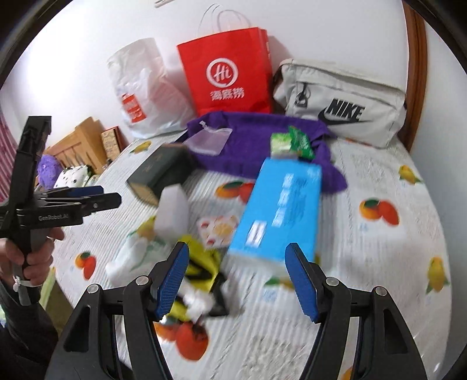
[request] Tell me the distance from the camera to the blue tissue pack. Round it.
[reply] 19 centimeters.
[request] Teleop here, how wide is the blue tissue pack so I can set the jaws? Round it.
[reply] 8 centimeters.
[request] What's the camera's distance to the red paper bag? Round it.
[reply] 37 centimeters.
